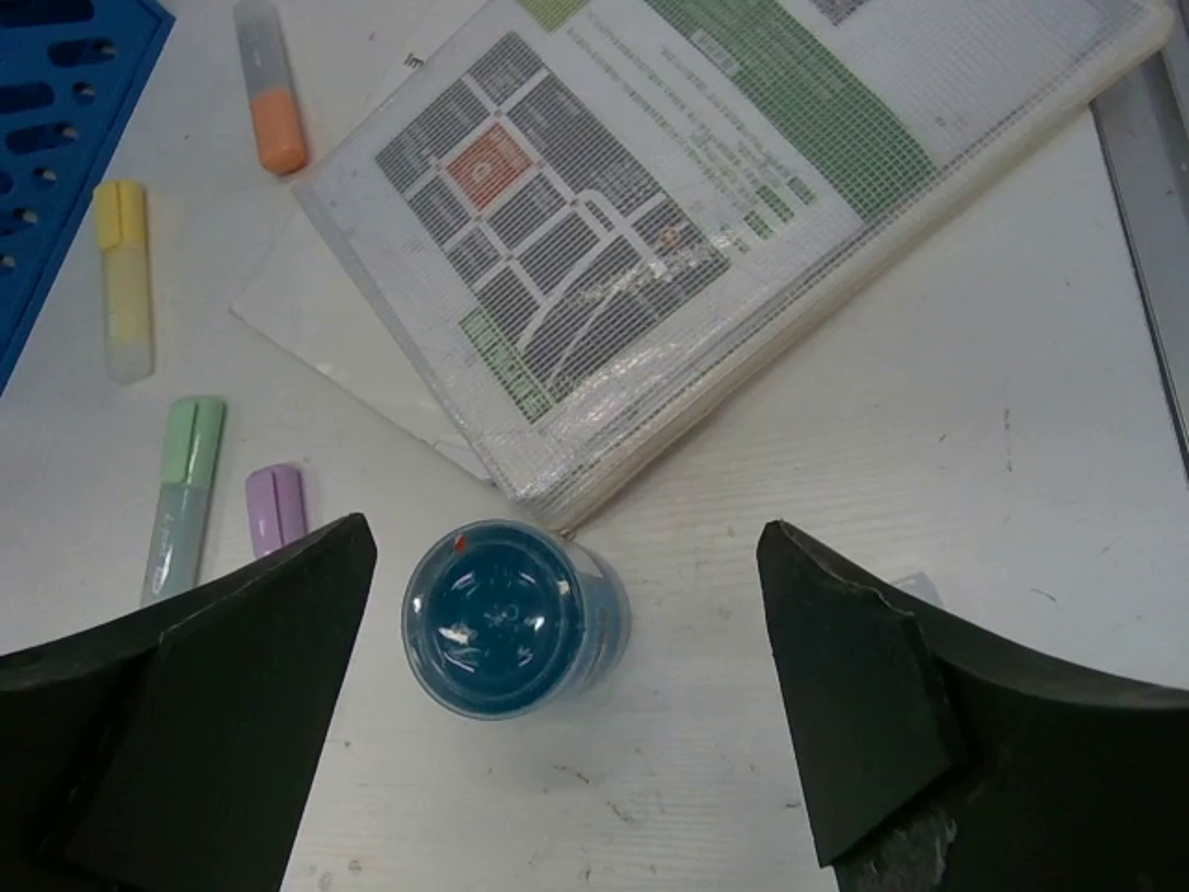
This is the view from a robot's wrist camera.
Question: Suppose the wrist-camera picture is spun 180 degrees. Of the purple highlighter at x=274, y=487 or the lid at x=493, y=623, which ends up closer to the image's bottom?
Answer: The purple highlighter.

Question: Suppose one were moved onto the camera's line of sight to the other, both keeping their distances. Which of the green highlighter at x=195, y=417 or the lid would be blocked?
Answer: The green highlighter.

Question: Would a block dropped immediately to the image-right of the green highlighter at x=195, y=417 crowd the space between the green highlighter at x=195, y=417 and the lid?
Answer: Yes.

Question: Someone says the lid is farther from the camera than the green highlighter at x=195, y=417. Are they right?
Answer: No.

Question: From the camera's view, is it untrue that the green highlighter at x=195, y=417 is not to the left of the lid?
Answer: Yes.

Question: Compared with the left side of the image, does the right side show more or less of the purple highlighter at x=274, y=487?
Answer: Less.

